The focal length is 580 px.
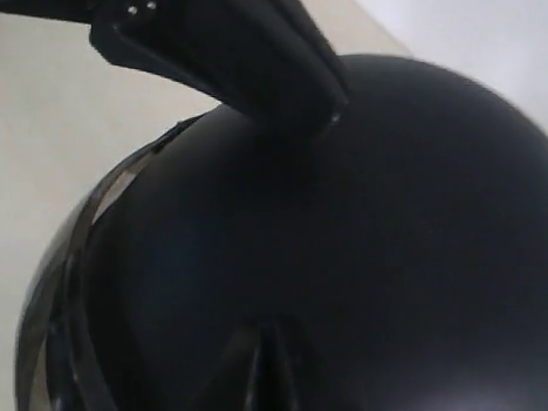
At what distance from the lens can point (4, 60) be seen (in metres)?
0.720

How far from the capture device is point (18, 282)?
22.23 inches

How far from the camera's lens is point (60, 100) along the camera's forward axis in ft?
2.274

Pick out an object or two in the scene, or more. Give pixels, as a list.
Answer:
- dome (449, 300)

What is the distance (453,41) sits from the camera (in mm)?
729

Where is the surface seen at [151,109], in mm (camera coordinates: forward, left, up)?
(697, 148, 116)

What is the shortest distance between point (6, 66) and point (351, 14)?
1.553ft

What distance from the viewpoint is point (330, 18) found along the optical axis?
83.6 cm

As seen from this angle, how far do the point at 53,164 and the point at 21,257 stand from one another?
0.115m

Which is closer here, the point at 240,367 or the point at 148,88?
the point at 240,367

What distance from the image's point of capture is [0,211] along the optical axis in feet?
1.984

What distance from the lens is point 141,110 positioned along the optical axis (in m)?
0.694

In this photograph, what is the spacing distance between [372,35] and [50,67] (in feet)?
1.429

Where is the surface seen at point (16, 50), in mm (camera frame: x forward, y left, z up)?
(730, 323, 195)

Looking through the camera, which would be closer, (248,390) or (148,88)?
(248,390)

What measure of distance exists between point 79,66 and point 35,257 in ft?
0.880

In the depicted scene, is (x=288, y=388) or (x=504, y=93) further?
(x=504, y=93)

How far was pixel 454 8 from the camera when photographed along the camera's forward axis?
702 mm
